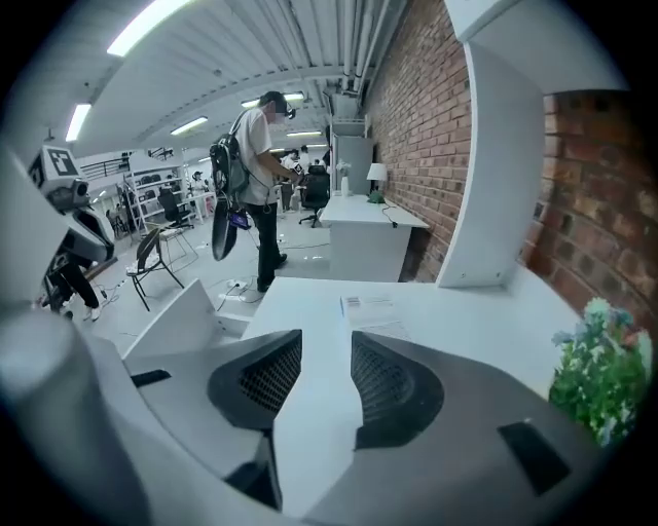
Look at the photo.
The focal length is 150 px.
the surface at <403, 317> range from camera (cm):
24
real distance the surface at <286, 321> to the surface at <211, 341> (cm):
36
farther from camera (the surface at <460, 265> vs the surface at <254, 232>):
surface at <254, 232>
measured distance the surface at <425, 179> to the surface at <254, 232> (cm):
277
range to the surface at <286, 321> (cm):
24
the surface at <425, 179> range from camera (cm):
80
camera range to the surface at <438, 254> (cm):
71
